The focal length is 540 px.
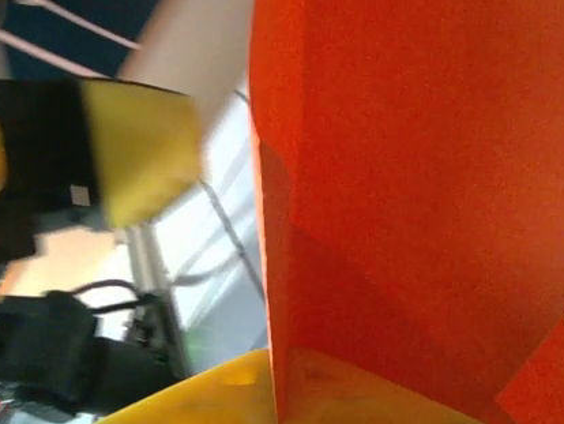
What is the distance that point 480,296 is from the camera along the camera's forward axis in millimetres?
117

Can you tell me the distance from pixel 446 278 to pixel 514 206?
0.021m

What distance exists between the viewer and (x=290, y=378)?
0.260 ft

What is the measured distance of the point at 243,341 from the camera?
41.6cm

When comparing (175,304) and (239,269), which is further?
(175,304)

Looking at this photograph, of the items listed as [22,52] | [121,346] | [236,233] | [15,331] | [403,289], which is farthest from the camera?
[22,52]

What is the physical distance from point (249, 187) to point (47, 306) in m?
0.201

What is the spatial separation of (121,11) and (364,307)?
601mm

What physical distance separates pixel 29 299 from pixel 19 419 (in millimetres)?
470

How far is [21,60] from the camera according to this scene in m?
0.606

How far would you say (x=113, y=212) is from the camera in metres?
0.203

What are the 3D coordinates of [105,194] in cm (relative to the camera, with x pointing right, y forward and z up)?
(-6.7, 20.3, 0.7)

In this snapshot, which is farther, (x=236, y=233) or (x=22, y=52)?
(x=22, y=52)

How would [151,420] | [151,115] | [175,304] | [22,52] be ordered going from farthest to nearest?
[22,52] → [175,304] → [151,115] → [151,420]

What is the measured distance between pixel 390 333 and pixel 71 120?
0.153 m

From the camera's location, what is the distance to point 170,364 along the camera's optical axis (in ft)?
1.569

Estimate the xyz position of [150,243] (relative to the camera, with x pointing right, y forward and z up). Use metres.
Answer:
(-0.160, 0.652, -0.038)

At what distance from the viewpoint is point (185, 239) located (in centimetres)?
57.6

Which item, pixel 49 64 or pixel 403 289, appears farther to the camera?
pixel 49 64

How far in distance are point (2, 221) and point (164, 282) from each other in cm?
39.2

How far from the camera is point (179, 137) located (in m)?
0.175

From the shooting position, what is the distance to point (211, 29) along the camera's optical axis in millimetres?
651

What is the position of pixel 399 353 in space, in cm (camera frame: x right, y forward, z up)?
(2.5, 11.5, -2.9)
